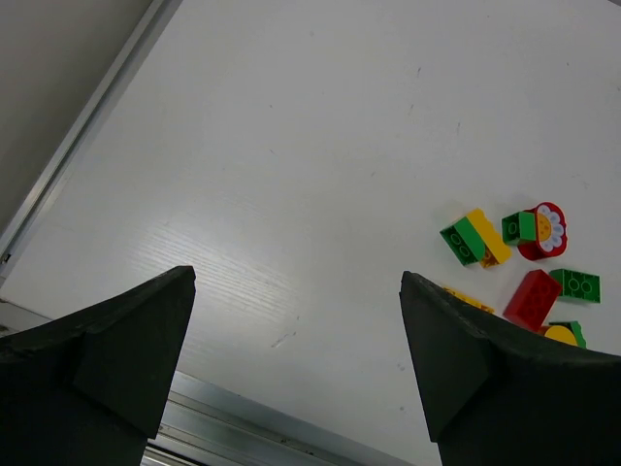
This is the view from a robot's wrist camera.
The green brick located at (464,242) would fall on which page of a book spread, left or right, if the image is printed as-is? Answer: right
Which side of the green brick located at (464,242) is the midpoint between the green lego located at (580,285) and the green brick located at (464,242), left or right? Answer: right
